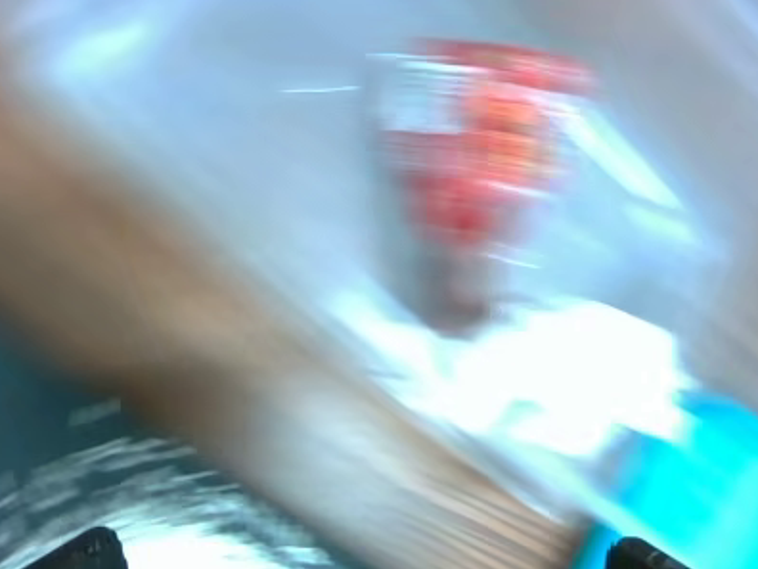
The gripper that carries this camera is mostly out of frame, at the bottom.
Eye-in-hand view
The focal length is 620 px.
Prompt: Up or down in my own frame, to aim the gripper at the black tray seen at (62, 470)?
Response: down

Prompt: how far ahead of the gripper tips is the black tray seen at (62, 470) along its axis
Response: 0.126 meters

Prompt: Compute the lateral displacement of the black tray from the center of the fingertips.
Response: 0.120 meters to the left

